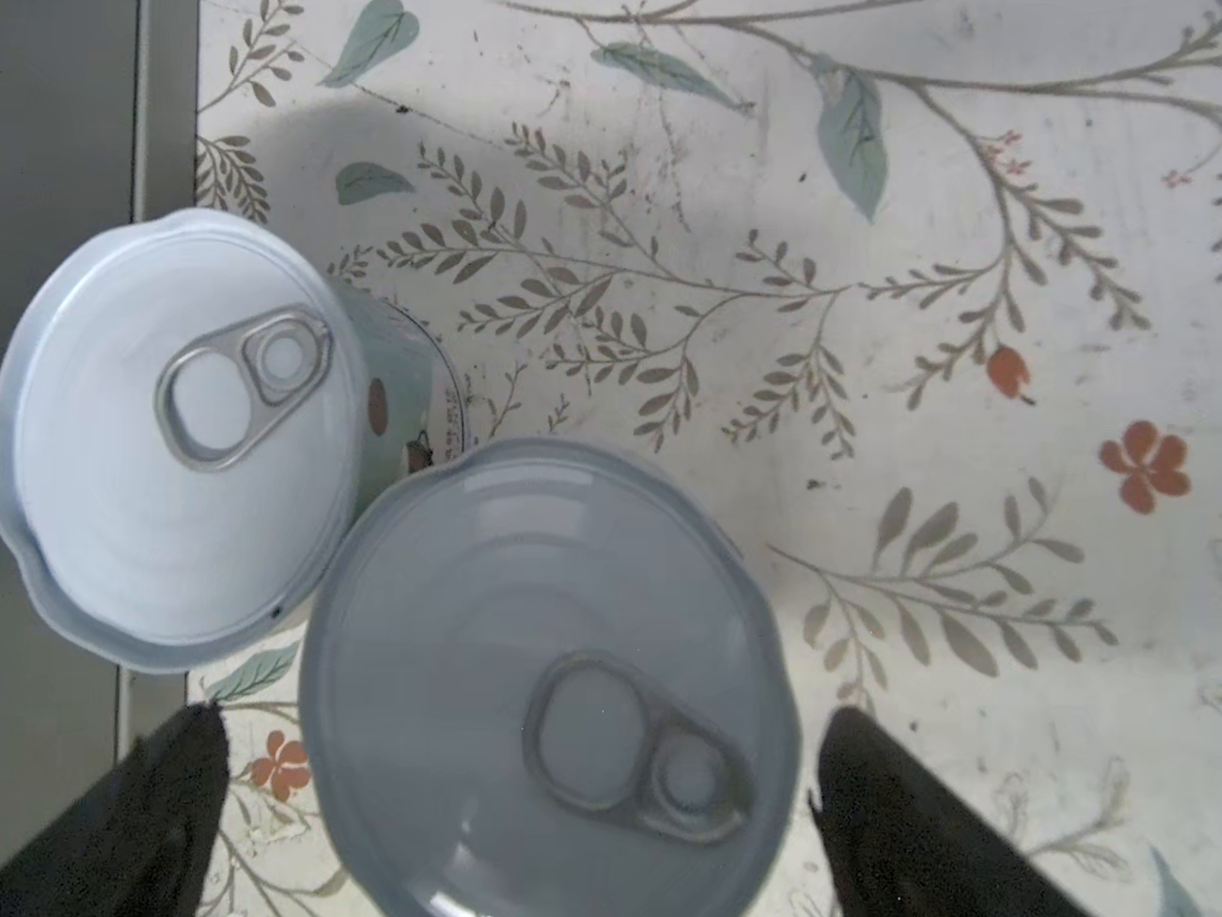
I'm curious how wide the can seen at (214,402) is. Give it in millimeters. 75 millimetres
